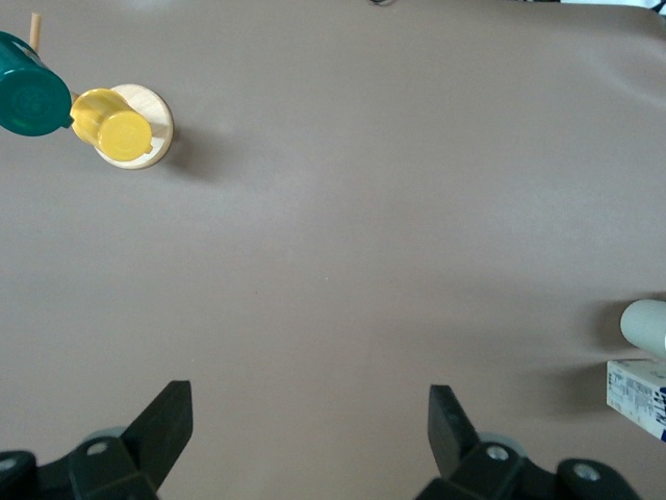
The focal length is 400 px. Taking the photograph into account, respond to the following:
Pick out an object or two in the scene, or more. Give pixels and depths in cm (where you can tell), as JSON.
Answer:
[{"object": "green cup", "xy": [29, 96], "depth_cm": 35.4}, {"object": "wooden disc", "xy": [153, 113]}]

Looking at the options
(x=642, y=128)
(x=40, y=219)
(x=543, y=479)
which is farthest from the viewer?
(x=40, y=219)

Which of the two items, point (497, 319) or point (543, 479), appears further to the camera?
point (497, 319)

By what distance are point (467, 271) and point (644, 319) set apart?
25.5 centimetres

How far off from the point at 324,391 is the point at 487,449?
0.569 m

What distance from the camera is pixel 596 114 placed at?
60.5cm

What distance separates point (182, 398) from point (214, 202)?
0.530m

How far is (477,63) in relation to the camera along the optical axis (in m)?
0.607

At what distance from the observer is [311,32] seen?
0.614m

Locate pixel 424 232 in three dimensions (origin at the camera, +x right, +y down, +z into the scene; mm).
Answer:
(136, -34, 626)

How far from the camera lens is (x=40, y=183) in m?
0.645

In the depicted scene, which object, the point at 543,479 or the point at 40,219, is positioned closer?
the point at 543,479

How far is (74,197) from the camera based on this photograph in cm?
64.4

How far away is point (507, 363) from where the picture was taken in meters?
0.633

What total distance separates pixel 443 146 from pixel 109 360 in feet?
2.093

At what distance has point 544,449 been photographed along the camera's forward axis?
2.100ft

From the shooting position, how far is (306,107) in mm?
621

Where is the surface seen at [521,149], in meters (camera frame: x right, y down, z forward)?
(0.283, -0.160, 0.612)
